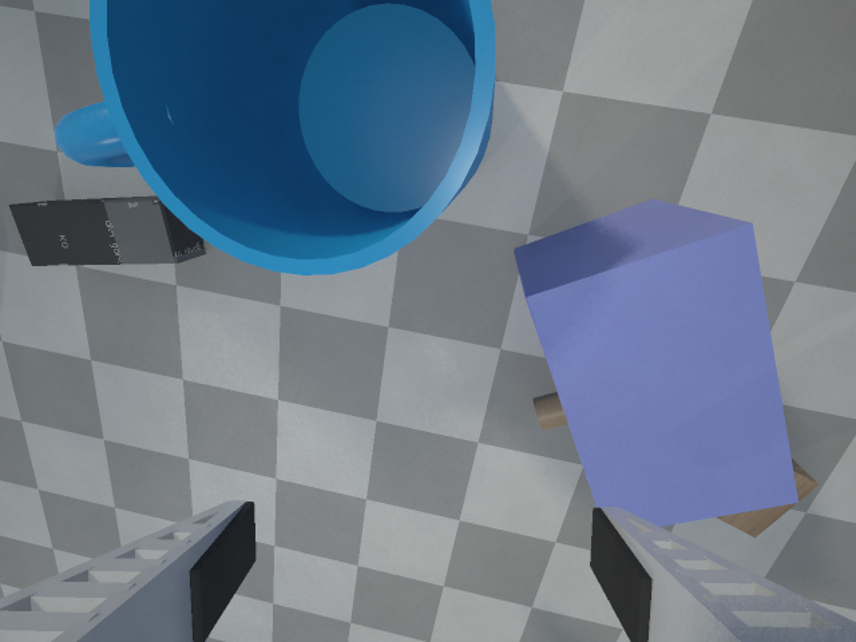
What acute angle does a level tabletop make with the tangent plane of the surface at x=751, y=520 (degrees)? Around 0°.
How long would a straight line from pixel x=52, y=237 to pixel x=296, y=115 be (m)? Around 0.101 m.
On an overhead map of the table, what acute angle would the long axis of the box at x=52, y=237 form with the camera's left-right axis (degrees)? Around 3°.
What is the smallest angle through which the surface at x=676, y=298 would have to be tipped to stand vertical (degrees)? Around 90°.
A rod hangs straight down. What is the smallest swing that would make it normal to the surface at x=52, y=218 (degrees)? Around 0°.
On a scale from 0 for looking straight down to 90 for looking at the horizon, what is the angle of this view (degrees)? Around 22°.
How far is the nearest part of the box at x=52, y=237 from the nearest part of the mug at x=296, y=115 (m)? Around 0.021 m.
